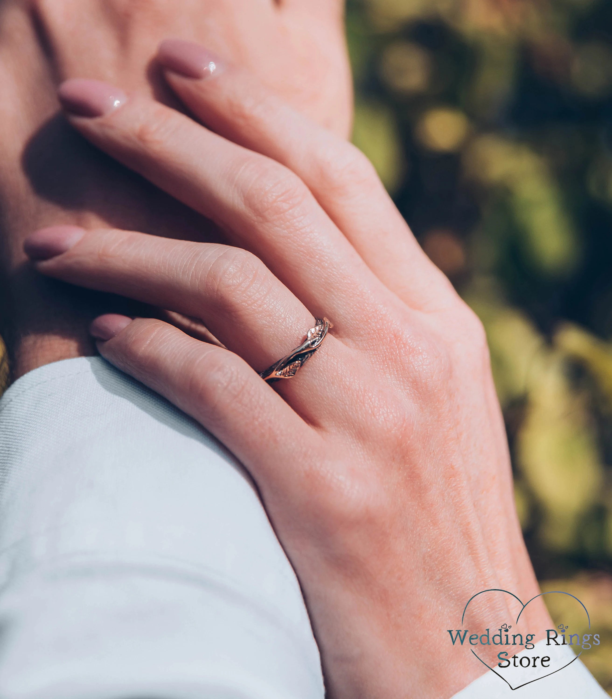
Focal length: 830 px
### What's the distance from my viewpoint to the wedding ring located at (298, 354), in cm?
17.0 centimeters.

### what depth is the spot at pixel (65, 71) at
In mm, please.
194 millimeters.

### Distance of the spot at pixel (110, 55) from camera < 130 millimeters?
No.

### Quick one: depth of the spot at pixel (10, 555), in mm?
141 millimeters.

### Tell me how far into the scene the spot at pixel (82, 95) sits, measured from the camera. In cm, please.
18.3 centimeters.

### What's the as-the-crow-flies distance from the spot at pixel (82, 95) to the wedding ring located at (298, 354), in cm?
7.6 centimeters.

